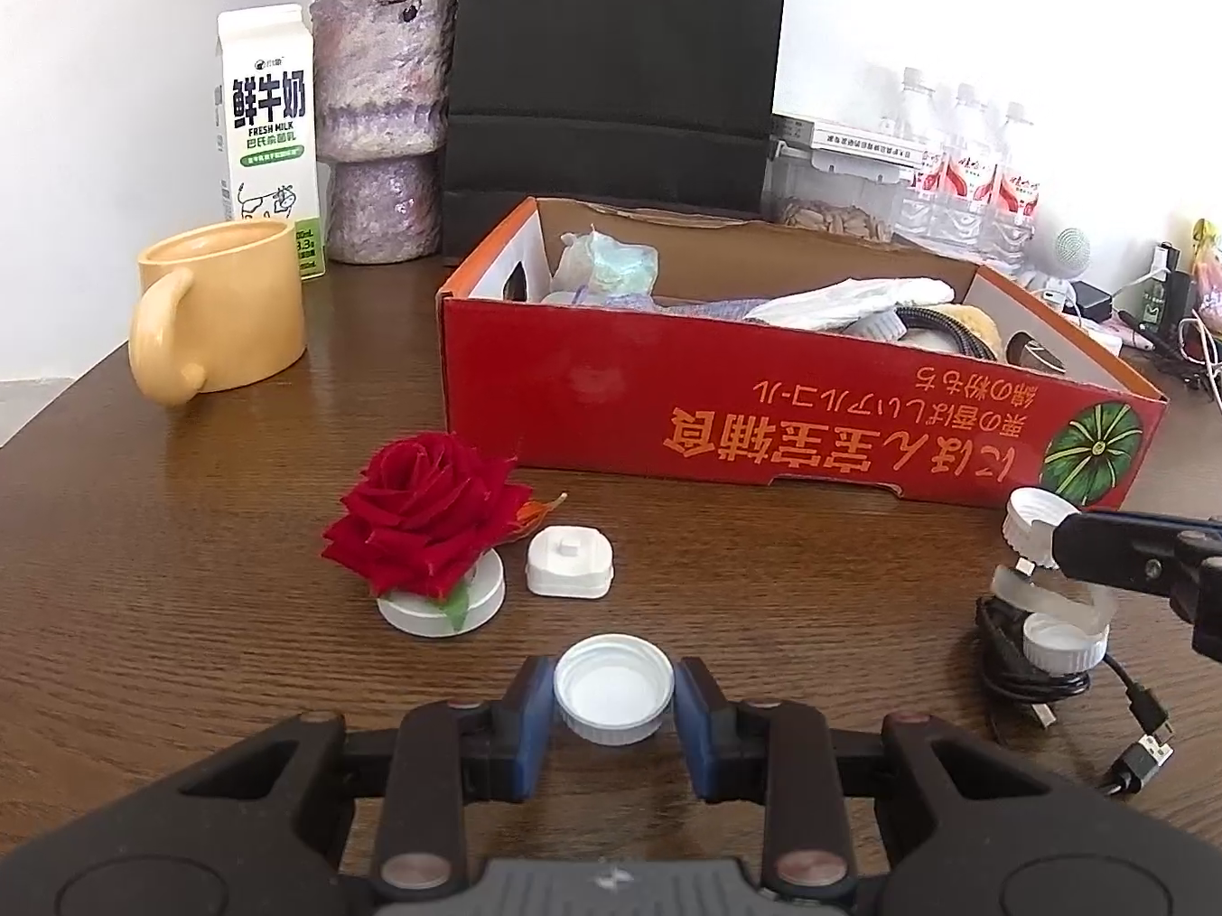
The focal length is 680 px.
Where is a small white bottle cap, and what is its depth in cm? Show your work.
Location: (614, 700)
Endpoints: (614, 633), (614, 746)
Apparent size = 746 - 633 = 113 px
Real size ~ 2.8 cm
Distance from the camera = focal length * real size / apparent size = 680 * 2.8 / 113 = 16.8 cm
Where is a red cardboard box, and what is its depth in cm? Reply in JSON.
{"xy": [800, 419], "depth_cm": 25.3}
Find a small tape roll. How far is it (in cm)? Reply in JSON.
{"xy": [1023, 593], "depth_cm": 18.7}
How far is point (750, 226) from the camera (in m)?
0.420
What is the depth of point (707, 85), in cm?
44.7
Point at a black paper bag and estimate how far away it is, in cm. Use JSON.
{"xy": [620, 57], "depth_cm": 43.8}
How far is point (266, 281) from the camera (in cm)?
30.7
